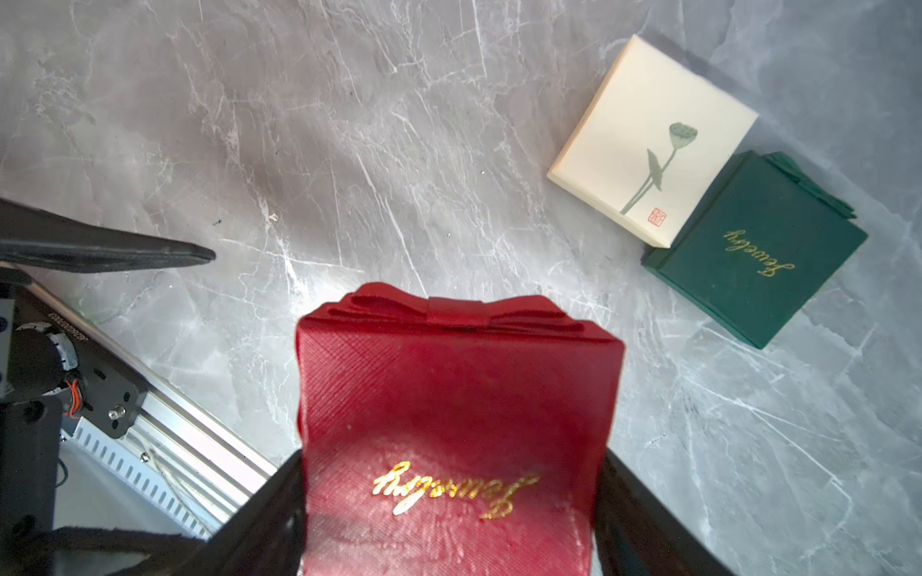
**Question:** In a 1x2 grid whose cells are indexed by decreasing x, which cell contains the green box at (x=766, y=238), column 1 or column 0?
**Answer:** column 0

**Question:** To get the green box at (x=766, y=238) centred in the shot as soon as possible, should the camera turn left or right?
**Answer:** right

